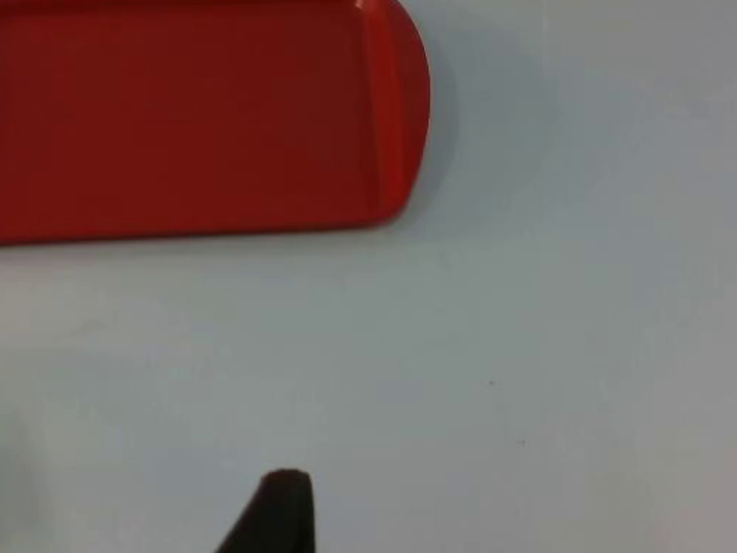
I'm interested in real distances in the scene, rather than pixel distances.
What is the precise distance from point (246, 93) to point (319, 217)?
13.6cm

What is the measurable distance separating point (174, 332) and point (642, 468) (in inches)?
9.95

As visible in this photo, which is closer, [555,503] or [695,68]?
[555,503]

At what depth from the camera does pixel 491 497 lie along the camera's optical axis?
419mm

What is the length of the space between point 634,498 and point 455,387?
101 millimetres

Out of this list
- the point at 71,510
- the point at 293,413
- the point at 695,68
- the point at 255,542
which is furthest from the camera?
the point at 695,68

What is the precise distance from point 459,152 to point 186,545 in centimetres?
30.3

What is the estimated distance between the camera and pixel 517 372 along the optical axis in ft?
1.526

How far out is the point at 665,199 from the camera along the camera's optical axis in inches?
21.53

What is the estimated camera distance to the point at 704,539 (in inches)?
15.99

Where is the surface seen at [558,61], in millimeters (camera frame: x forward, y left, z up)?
(636, -135, 153)

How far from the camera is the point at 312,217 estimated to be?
0.531 meters

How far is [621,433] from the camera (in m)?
0.442

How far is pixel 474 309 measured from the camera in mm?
493

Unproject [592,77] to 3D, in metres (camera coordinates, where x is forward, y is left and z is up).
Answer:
(0.625, -0.156, 0.139)

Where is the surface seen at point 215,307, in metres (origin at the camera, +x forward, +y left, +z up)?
(0.495, 0.087, -0.018)

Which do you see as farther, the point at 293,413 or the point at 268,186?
the point at 268,186

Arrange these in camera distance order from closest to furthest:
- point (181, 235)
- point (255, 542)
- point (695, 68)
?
point (255, 542), point (181, 235), point (695, 68)

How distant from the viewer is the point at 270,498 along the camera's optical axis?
105 mm

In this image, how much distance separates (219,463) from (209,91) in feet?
0.951

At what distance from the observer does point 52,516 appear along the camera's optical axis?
1.364 ft

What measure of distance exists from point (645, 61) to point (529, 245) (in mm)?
201

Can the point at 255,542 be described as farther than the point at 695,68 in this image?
No
